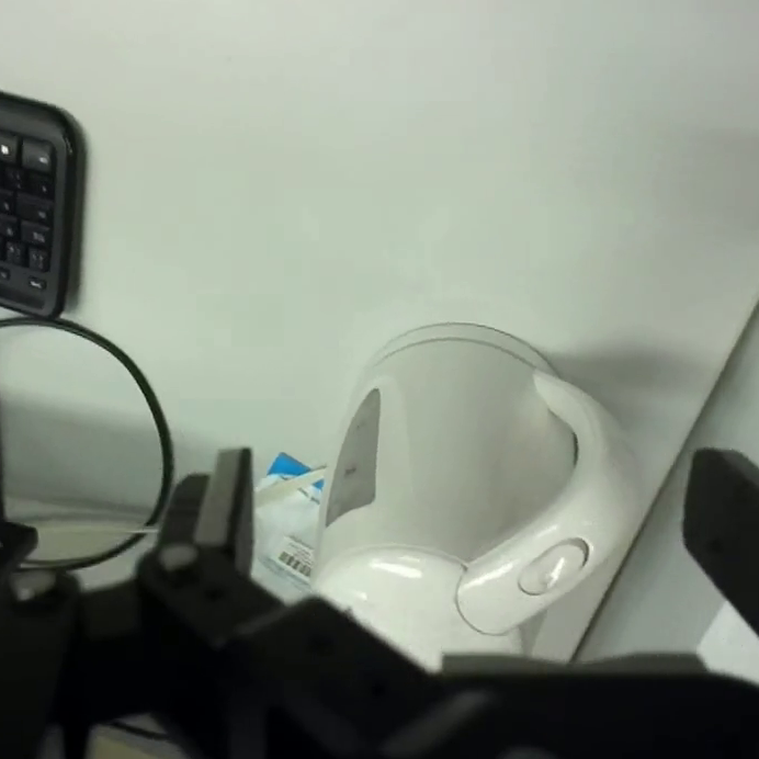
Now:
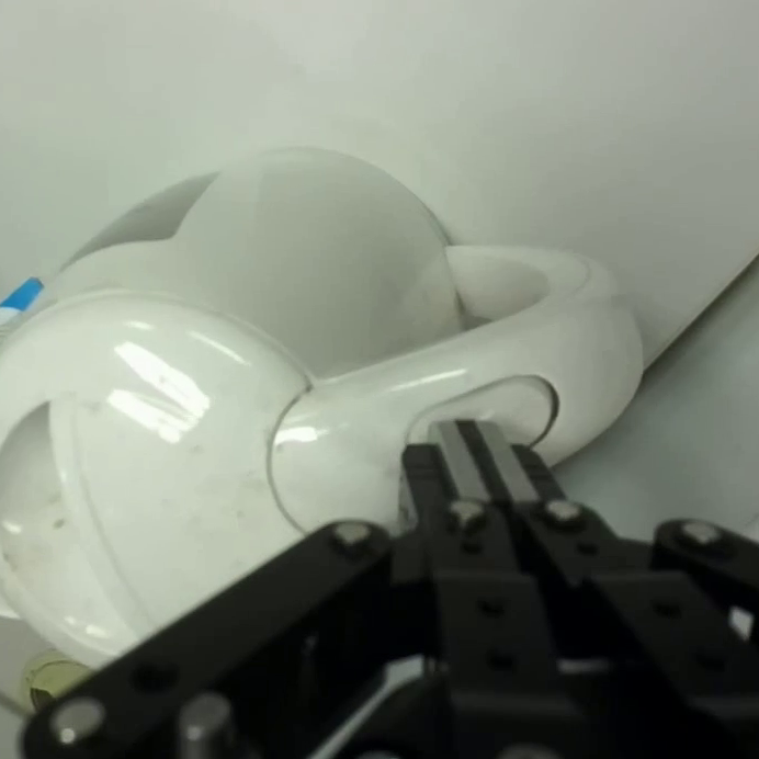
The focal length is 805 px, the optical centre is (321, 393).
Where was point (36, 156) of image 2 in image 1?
[257, 382]
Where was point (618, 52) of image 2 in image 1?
[604, 203]
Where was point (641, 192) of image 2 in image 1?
[657, 280]
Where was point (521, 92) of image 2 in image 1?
[548, 248]
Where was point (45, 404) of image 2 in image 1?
[349, 605]
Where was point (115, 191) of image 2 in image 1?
[312, 387]
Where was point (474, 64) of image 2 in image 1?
[510, 242]
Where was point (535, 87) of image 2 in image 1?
[557, 241]
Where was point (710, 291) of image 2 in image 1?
[735, 325]
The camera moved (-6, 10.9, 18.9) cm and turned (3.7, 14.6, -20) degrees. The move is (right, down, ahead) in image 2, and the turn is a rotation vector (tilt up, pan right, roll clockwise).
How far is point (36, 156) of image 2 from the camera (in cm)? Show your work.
Match in image 1: (257, 382)
Lens distortion: small
With the camera's turn undone = (257, 382) rotated by (-3.7, -14.6, 20) degrees = (45, 375)
Disparity in y = 375 − 156 = 219 px
Pixels from centre = 375 − 393 = -18 px
Depth = (focal length × move down − pixels from centre × move ahead) ÷ disparity = (805 × 10.9 − (-18) × 18.9) ÷ 219 = (8774.5 − (-340.2)) ÷ 219 = 9114.7 ÷ 219 = 41.6 cm
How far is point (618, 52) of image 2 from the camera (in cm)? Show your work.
Match in image 1: (604, 203)
Lens distortion: small
With the camera's turn undone = (604, 203) rotated by (-3.7, -14.6, 20) degrees = (425, 332)
Disparity in y = 332 − 52 = 280 px
Pixels from centre = 332 − 393 = -61 px
Depth = (focal length × move down − pixels from centre × move ahead) ÷ disparity = (805 × 10.9 − (-61) × 18.9) ÷ 280 = (8774.5 − (-1152.9)) ÷ 280 = 9927.4 ÷ 280 = 35.5 cm
